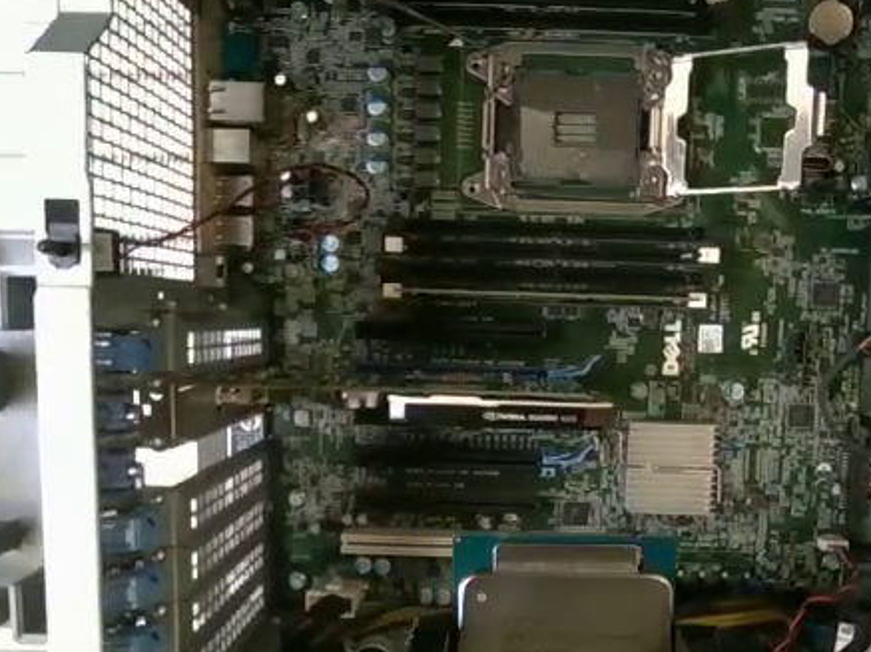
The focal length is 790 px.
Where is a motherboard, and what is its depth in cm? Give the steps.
Location: (582, 144)
Edge pixels: (250, 264), (868, 264)
Span in the image = 868 − 250 = 618 px
True span ≈ 29.2 cm
Distance from the camera = focal length × true span / span in the image = 790 × 29.2 / 618 = 37.3 cm
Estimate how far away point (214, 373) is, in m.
0.309
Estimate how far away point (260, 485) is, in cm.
37.1
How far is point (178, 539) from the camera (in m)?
0.281
